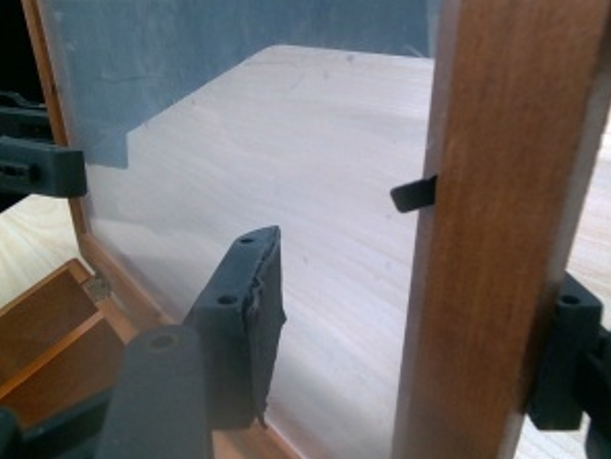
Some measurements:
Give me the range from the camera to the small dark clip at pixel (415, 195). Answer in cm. 6.3 cm
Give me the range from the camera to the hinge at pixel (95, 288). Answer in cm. 25.0 cm
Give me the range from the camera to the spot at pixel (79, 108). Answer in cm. 22.4 cm
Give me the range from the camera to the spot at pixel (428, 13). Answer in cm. 6.0 cm
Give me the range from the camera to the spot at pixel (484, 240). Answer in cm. 5.9 cm
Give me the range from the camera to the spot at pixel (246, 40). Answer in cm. 9.7 cm
